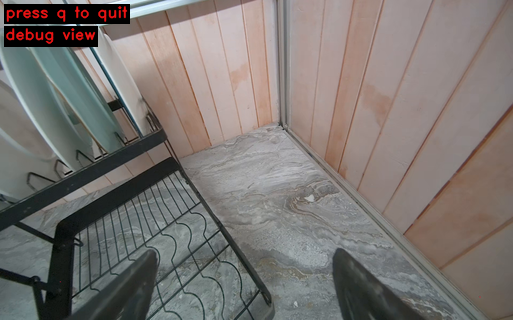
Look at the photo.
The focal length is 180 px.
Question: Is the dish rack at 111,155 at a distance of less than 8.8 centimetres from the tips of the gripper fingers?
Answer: no

